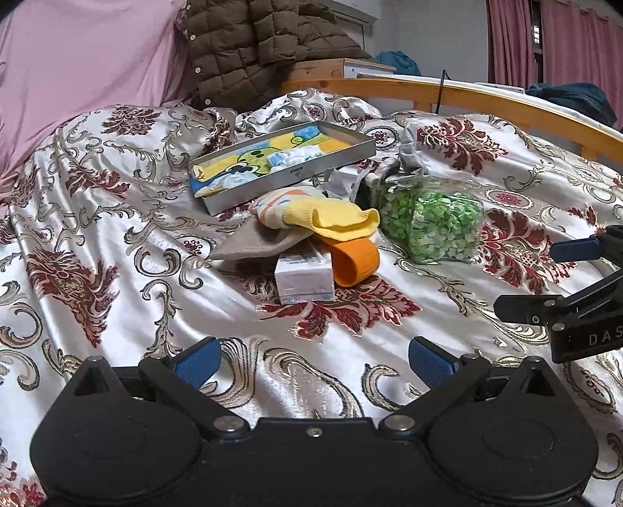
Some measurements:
The estimate for the length of the yellow sock at (340,220) is 0.09 m.
